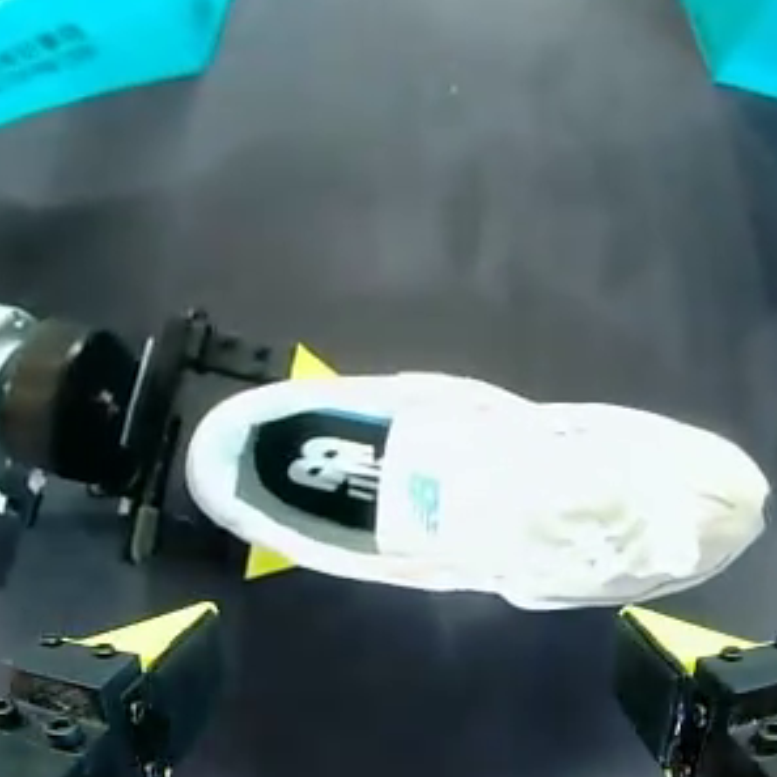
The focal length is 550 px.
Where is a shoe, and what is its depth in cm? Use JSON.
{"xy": [409, 480], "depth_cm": 22.2}
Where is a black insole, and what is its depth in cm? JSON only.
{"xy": [320, 453], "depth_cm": 26.7}
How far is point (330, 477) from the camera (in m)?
0.270
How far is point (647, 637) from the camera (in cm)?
9.0
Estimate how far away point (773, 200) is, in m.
0.326
